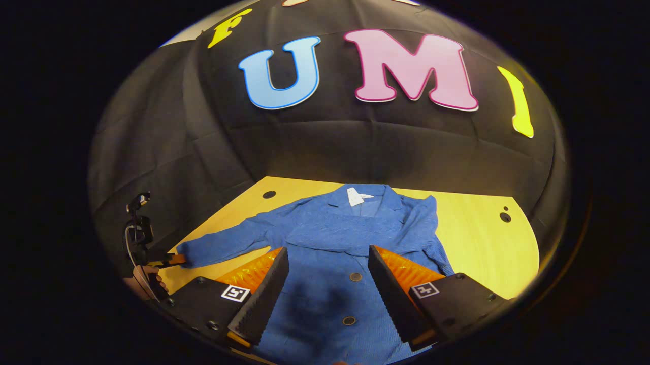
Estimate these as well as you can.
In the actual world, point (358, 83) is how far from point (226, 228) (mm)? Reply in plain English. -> It comes to 655 millimeters.
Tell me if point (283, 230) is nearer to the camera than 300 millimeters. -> no
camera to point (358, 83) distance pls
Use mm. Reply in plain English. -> Maybe 381 millimeters.
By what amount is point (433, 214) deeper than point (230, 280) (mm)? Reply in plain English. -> 240 millimeters, approximately.
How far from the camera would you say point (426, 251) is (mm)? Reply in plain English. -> It's 277 millimeters away.
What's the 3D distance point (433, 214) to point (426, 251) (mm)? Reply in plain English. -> Around 99 millimeters.
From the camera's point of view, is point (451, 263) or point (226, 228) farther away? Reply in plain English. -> It's point (226, 228).
